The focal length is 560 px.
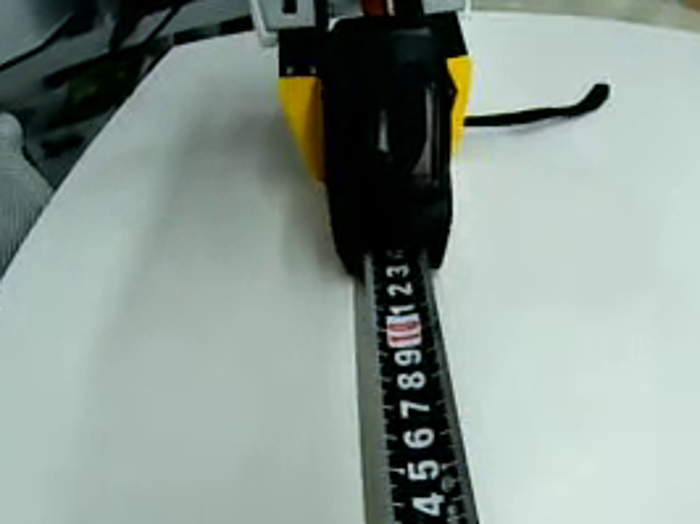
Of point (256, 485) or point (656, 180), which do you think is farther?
point (656, 180)

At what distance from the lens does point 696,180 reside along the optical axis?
0.255 meters

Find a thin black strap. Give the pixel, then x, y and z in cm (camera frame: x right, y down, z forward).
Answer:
[580,106], at (13.6, -10.0, 31.3)

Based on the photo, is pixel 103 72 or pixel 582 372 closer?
pixel 582 372

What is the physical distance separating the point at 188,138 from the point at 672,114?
31.1cm

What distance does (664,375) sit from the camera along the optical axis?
16.4 centimetres

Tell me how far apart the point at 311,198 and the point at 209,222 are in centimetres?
5.0

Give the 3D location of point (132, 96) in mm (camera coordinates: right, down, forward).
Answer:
(-182, -140, 424)

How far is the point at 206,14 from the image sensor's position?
982mm

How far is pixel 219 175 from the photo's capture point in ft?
0.962

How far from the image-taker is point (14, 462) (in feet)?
0.546

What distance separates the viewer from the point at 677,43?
1.470ft

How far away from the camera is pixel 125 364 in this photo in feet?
0.641

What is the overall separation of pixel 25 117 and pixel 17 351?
149.8cm

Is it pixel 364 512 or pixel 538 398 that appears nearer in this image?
pixel 364 512

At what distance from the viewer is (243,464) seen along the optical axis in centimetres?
15.9

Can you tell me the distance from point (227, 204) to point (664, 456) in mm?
218

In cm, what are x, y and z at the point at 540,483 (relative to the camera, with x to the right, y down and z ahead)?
(5.3, 6.2, 14.2)
